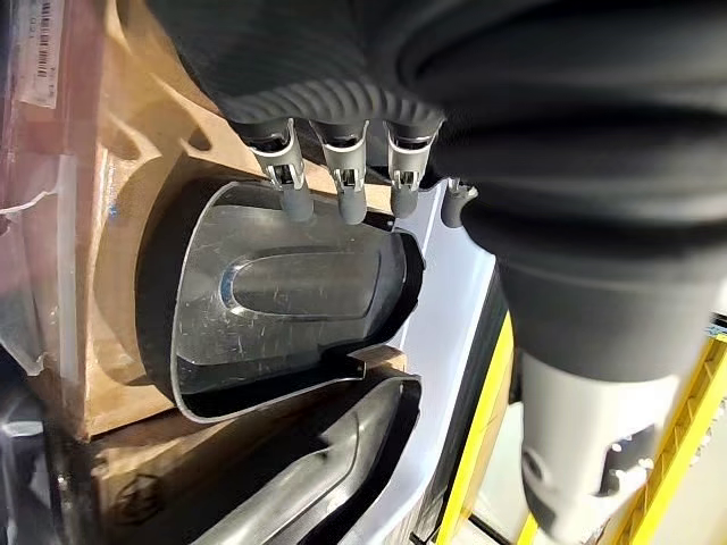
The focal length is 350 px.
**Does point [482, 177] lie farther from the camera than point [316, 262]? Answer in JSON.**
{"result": false}

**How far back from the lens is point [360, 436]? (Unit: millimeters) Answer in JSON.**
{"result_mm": 342}

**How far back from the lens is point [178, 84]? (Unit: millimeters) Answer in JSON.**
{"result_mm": 205}

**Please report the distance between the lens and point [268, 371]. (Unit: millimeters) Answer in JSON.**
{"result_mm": 310}

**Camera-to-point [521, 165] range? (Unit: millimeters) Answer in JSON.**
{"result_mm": 53}

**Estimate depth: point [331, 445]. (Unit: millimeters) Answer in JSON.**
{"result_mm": 301}

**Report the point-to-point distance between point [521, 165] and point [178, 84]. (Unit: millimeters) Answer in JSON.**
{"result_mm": 225}

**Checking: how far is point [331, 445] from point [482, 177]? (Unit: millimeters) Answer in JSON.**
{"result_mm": 287}

